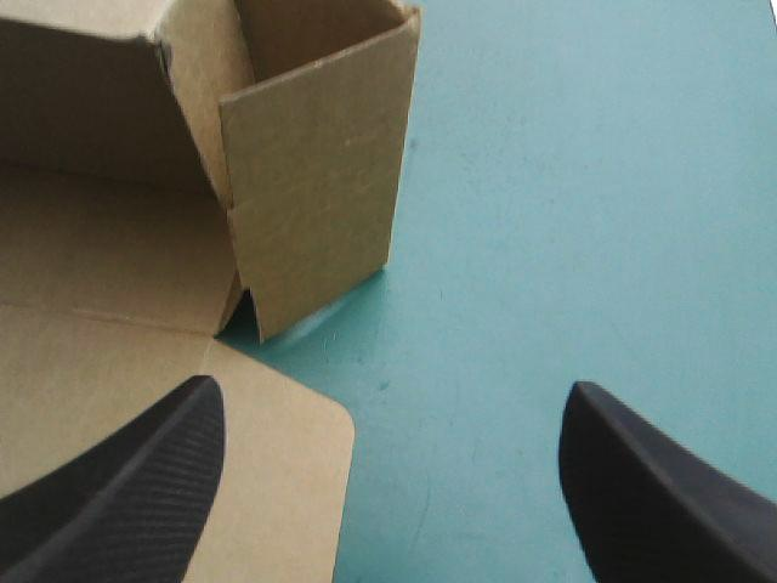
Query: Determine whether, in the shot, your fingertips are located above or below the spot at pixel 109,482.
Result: Above.
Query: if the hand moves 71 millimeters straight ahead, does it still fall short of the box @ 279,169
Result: Yes.
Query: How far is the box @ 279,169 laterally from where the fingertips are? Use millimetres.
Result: Left by 48 millimeters.
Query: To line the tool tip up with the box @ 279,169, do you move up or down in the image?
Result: Up.
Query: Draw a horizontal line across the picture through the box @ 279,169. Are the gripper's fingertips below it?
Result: Yes.
